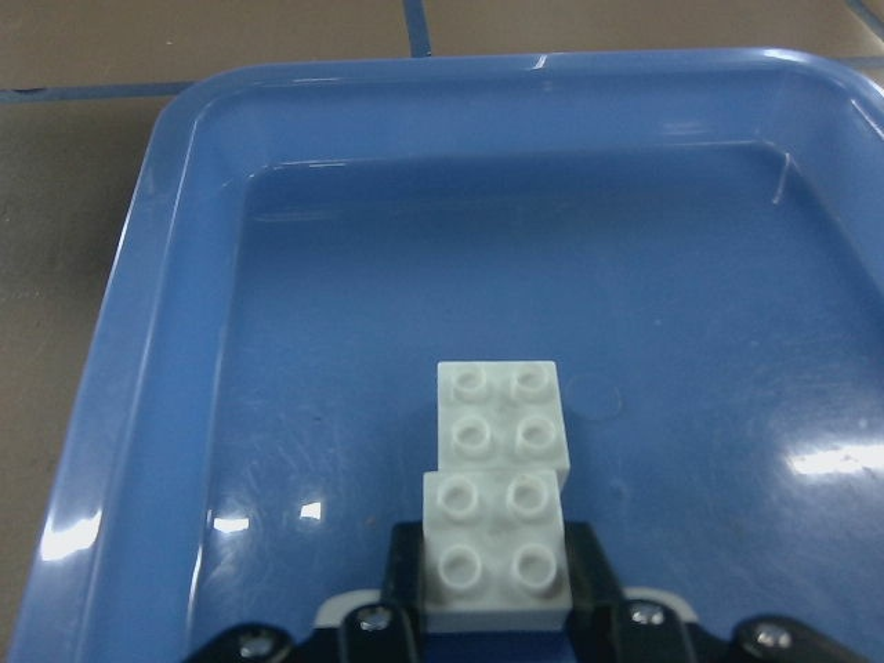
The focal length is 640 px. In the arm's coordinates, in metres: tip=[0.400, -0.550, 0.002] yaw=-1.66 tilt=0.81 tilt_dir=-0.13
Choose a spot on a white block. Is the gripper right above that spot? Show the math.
White block: at (502, 420)
Where the gripper would land: (492, 562)
Gap right in the picture ≈ 0.001 m
Gap up in the picture ≈ 0.028 m
Picture right, in the arm's axes = (cos(yaw), sin(yaw)) = (cos(-1.66), sin(-1.66)) = (-0.089, -0.996)
Picture up, in the arm's axes = (-sin(yaw), cos(yaw)) = (0.996, -0.089)
Move = gap right × picture right + gap up × picture up = 0.001 × (-0.089, -0.996) + 0.028 × (0.996, -0.089) = (0.028, -0.003) m
Goal = tip + move = (0.400, -0.550) + (0.028, -0.003) = (0.428, -0.553) m
Length of the move = √(0.028² + (-0.003)²) = 0.028 m
Lined up (within 0.02 m)? 0.028 ≥ 0.02, so no
